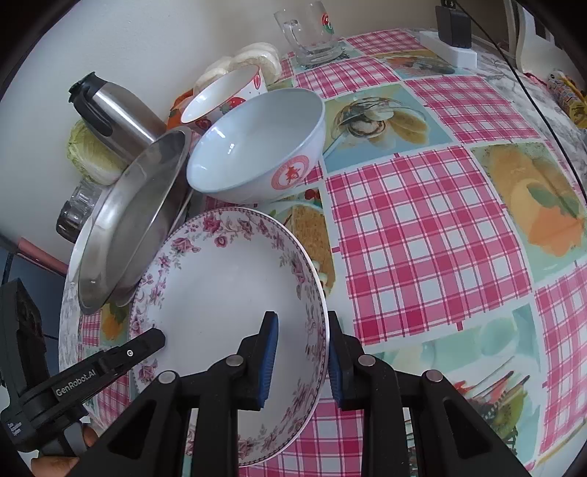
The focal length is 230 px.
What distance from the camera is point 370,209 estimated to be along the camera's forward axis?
0.14 m

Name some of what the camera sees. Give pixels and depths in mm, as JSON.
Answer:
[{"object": "floral plate", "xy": [228, 278], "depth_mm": 160}, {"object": "checked tablecloth", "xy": [421, 219], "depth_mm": 127}]

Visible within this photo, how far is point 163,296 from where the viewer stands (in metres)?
0.18

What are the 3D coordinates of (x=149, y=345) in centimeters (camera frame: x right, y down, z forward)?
(-11.8, 6.9, 14.2)

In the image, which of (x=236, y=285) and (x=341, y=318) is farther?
(x=236, y=285)

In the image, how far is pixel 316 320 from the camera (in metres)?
0.11

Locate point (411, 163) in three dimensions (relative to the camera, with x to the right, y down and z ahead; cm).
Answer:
(8.5, -7.1, 14.2)

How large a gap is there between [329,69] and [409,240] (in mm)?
282

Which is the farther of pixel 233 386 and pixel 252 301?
pixel 252 301

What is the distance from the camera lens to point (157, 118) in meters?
0.35

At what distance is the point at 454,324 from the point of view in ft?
0.32

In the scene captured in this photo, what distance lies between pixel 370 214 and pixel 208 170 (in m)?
0.13

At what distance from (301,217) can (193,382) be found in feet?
0.42

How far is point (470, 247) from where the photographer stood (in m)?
0.11

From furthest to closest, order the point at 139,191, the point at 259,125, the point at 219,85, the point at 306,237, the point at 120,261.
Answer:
the point at 139,191
the point at 219,85
the point at 120,261
the point at 259,125
the point at 306,237

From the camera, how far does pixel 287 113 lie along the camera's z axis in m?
0.16

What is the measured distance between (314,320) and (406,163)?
0.426 feet

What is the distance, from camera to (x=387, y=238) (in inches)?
5.21
